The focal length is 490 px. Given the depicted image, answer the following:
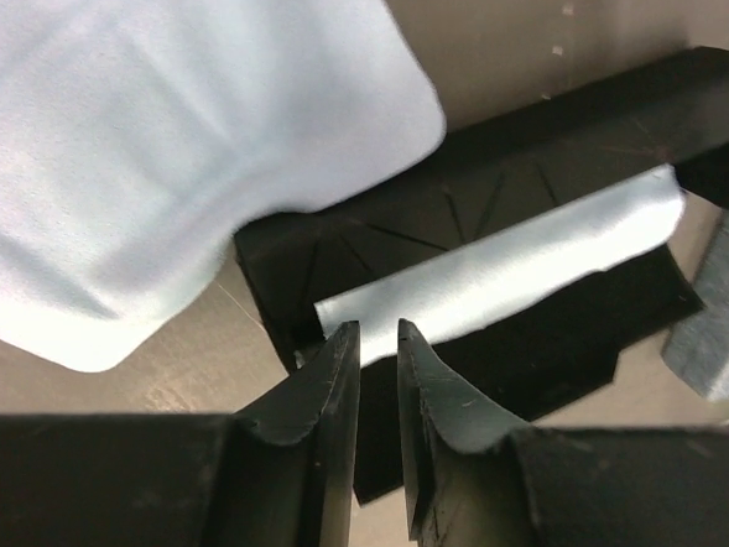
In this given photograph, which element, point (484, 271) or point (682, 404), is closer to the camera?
point (484, 271)

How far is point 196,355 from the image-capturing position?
16.3cm

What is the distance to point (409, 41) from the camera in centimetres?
12.7

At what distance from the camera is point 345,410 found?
92 mm

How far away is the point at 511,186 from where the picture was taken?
0.432 feet

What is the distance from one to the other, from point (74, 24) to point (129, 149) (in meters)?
0.028

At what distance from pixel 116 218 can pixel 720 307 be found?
0.254 m

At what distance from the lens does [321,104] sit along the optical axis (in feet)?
0.422

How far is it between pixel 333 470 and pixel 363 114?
0.096m

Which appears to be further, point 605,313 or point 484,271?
point 605,313

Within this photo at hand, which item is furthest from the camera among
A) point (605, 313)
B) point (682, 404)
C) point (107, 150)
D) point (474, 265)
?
point (682, 404)

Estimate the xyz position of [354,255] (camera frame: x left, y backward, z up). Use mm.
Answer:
(3, -126, 5)

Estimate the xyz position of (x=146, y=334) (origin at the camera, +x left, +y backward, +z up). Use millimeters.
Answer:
(68, -152, -19)

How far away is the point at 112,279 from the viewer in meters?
0.138

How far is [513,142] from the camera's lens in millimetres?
133

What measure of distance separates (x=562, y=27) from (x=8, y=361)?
7.45 inches

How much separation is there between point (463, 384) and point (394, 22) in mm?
91

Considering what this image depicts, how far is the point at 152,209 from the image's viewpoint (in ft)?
0.428

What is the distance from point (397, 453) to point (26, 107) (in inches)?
6.29

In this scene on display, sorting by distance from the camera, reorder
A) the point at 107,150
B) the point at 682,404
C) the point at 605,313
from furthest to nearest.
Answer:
the point at 682,404 > the point at 605,313 > the point at 107,150

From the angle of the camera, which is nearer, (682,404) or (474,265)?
(474,265)

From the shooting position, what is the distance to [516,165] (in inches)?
5.08

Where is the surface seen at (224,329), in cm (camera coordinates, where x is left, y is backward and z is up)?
(4.6, -16.1, -1.9)
